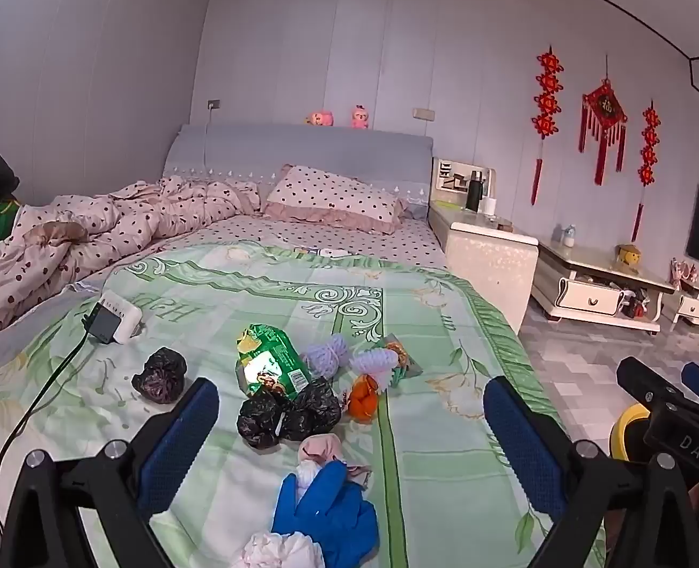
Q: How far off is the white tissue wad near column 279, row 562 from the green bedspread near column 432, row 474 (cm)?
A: Straight line: 20.8 cm.
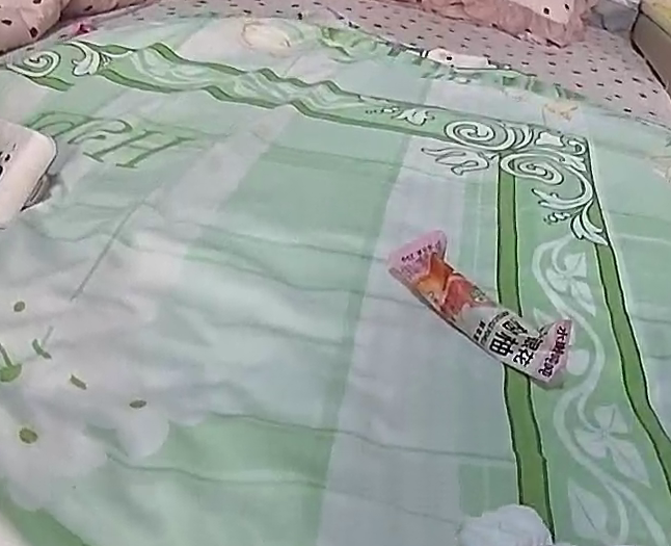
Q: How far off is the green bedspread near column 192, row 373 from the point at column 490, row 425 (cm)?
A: Straight line: 16.4 cm.
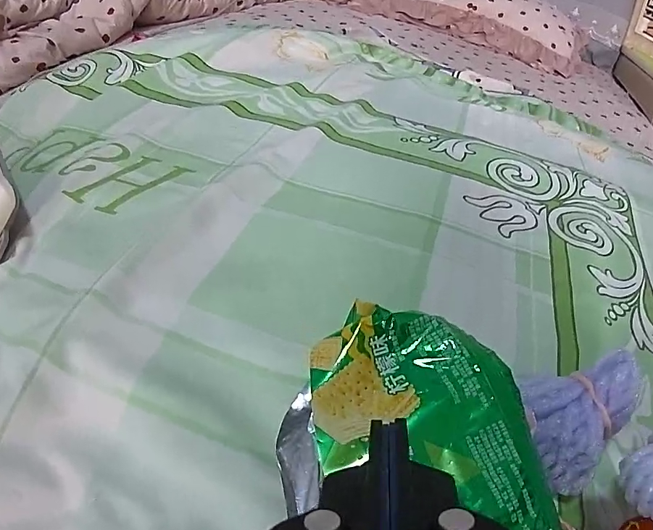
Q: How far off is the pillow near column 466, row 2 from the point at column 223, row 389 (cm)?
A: Straight line: 140.1 cm.
